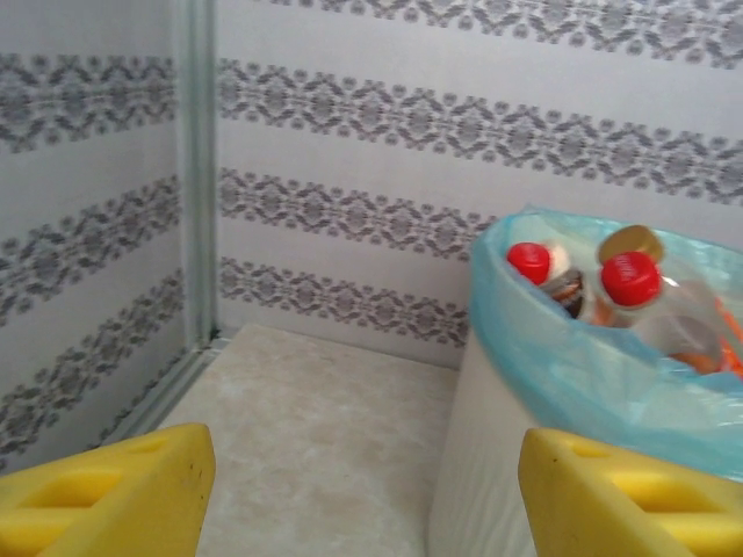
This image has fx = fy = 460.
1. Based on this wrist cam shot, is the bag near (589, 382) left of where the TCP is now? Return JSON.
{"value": false}
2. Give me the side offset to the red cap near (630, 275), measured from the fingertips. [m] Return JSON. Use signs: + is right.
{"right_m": 0.149}
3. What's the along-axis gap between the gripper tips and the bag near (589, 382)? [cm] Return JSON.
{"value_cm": 10.1}
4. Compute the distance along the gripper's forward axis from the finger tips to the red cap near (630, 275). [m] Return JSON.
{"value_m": 0.163}
